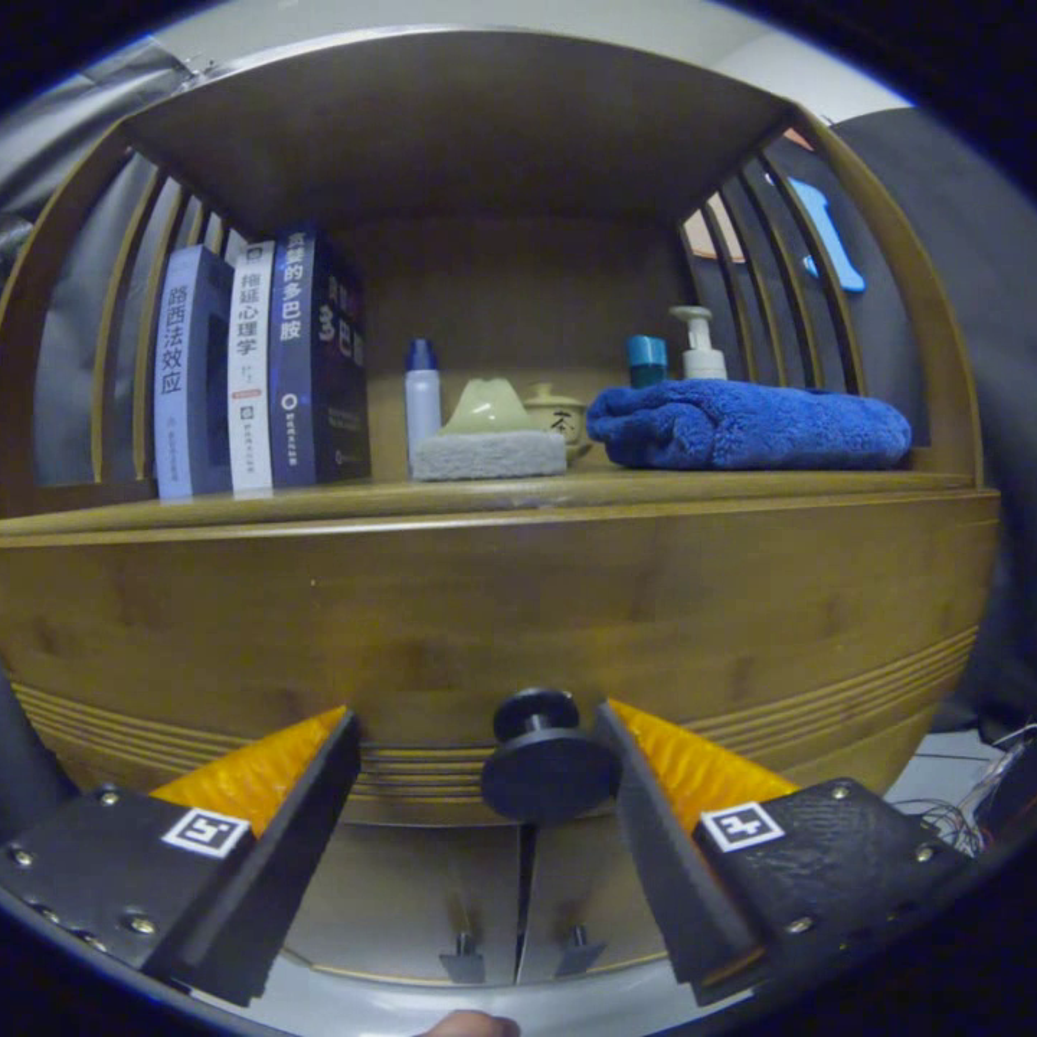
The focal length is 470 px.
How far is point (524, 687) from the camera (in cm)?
14.0
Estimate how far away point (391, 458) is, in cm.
47.9
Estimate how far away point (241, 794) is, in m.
0.084
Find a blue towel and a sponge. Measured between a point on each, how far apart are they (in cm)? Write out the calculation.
Blue towel: pixel (673, 422), depth ≈ 21.8 cm
Sponge: pixel (454, 455), depth ≈ 20.6 cm
Offset across the image ≈ 11.2 cm
Depth offset = 21.8 - 20.6 = 1.2 cm
Total distance = sqrt(offset across the image^2 + depth offset^2) = sqrt(11.2^2 + 1.2^2) = 11.3 cm
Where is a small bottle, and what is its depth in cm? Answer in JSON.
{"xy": [422, 369], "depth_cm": 38.1}
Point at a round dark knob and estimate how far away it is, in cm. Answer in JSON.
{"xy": [550, 768], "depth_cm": 11.1}
